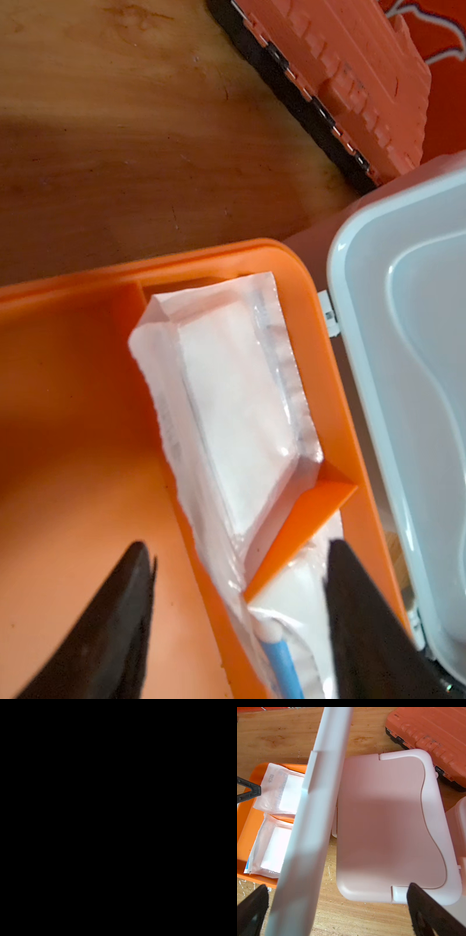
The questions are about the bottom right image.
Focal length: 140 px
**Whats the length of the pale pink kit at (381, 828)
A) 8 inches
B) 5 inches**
A) 8 inches

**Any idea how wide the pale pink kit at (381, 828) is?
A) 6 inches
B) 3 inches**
A) 6 inches

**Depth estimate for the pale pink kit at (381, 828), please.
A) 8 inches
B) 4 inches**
A) 8 inches

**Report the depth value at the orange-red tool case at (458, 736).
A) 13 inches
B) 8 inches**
A) 13 inches

